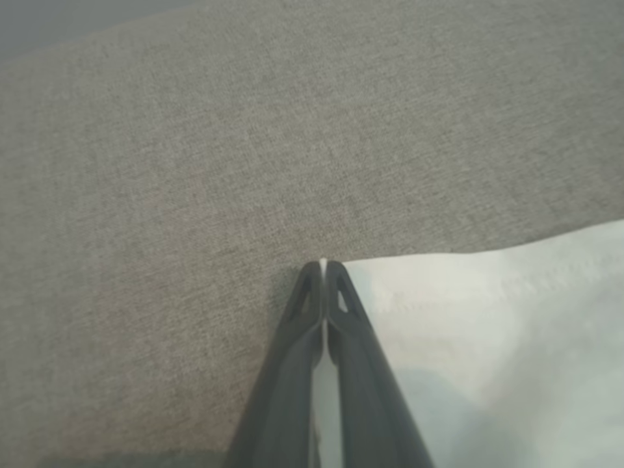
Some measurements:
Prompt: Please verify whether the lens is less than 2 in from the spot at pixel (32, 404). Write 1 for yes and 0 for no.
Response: 0

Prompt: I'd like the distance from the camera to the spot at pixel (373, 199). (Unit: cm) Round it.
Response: about 12 cm

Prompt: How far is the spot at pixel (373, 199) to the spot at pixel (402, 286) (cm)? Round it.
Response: about 3 cm

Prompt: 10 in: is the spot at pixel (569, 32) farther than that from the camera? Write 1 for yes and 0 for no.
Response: 0

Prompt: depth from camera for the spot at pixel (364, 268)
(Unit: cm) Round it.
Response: about 11 cm

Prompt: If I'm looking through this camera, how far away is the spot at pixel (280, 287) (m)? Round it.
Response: about 0.11 m

